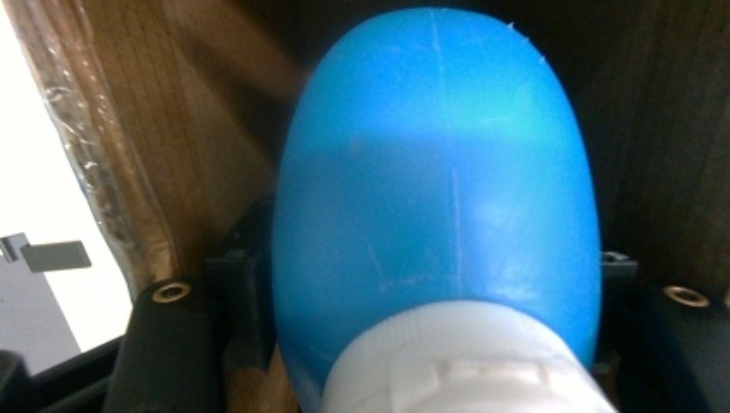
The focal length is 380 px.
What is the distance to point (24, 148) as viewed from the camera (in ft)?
0.744

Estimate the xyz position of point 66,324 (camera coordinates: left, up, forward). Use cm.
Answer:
(22.6, -8.9, 28.1)

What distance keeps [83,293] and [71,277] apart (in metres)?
0.014

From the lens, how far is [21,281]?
10.43 inches

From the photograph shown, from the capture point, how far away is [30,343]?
0.941 feet

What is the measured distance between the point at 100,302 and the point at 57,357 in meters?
0.073

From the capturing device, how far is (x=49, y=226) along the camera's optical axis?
0.810 ft

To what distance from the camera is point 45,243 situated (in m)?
0.252

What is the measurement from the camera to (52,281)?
264 millimetres

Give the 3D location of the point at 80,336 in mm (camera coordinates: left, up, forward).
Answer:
(218, -99, 283)

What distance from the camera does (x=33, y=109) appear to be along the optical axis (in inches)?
8.56

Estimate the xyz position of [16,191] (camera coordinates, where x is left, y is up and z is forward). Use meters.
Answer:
(0.224, 0.010, 0.238)

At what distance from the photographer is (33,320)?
0.279 meters

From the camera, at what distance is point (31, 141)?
22.5 cm

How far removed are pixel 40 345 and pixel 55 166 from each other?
0.156m
